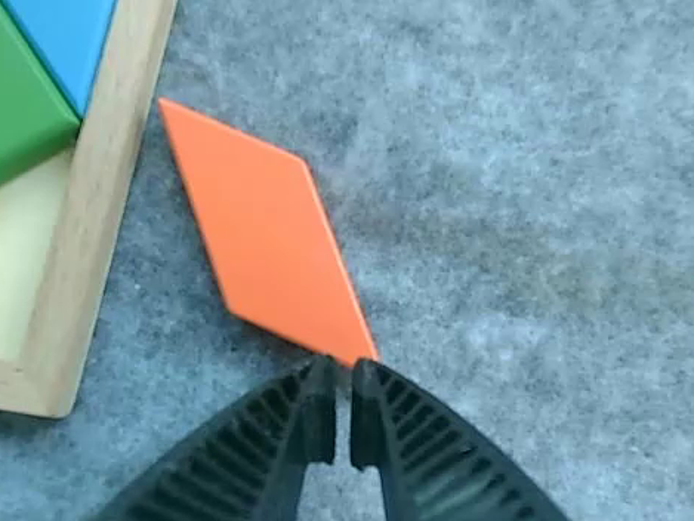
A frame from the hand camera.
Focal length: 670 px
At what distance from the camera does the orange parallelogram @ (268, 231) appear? ~13.6 cm
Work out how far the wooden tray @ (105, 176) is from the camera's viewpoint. ~14.1 cm
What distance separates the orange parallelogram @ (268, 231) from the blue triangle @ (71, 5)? ~6.6 cm
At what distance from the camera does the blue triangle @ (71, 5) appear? ~14.5 cm
